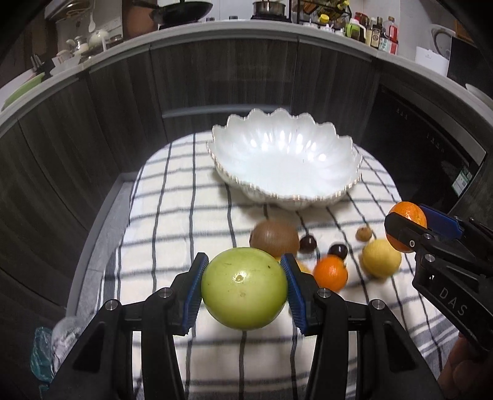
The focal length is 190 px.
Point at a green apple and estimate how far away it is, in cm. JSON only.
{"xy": [244, 287], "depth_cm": 7.9}
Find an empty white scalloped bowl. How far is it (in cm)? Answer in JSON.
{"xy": [285, 159], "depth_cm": 37.8}
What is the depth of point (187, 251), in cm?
25.2
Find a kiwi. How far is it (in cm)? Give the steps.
Pixel: (274, 238)
Opposite edges: (254, 226), (299, 248)
Size in the image = sqrt((299 - 254)^2 + (248 - 226)^2) = 50 px
True size: about 6.3 cm
Depth = focal length * true size / size in the image = 190 * 6.3 / 50 = 23.9 cm
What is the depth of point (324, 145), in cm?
37.9
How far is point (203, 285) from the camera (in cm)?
8.8
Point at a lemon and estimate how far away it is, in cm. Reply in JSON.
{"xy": [381, 257], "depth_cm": 19.7}
